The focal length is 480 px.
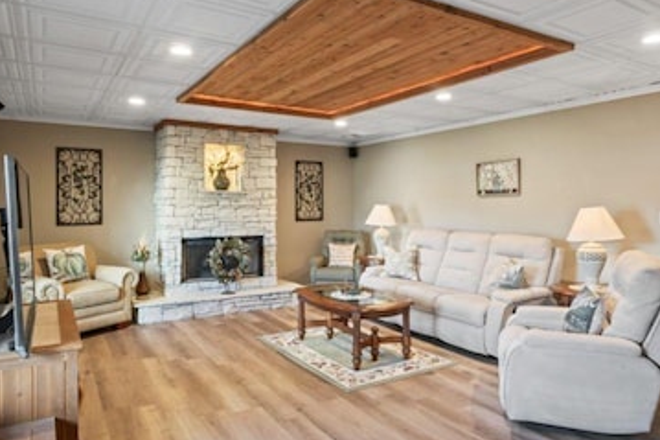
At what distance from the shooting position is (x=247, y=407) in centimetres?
332

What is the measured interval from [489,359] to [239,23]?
135 inches

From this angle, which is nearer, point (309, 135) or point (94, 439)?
point (94, 439)

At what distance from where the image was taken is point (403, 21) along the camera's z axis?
266cm

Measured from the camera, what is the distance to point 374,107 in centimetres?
509

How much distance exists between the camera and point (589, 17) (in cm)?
261

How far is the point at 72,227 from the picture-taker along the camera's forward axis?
5.94m

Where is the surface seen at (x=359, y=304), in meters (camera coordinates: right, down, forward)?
(0.26, 0.73, 4.23)

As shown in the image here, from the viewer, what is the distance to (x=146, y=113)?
5387 mm

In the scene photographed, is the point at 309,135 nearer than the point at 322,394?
No

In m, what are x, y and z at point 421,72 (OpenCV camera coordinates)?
(0.74, -1.19, 3.83)

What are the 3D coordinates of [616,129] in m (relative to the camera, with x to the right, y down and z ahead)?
(2.65, -0.84, 4.37)

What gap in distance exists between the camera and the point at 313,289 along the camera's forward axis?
16.3ft

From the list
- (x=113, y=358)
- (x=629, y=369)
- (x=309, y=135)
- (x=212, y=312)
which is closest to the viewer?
(x=629, y=369)

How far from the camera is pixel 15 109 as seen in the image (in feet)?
16.9

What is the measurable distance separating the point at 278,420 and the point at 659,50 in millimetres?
3510

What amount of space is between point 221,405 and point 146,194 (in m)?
3.79

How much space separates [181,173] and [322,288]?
234 cm

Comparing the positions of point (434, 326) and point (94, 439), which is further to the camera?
point (434, 326)

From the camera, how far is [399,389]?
11.9 ft

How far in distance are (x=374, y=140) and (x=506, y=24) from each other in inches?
188

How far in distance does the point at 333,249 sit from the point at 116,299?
10.4ft

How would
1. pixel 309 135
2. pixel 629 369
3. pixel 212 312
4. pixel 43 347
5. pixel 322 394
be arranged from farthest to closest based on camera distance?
pixel 309 135 > pixel 212 312 > pixel 322 394 > pixel 629 369 > pixel 43 347
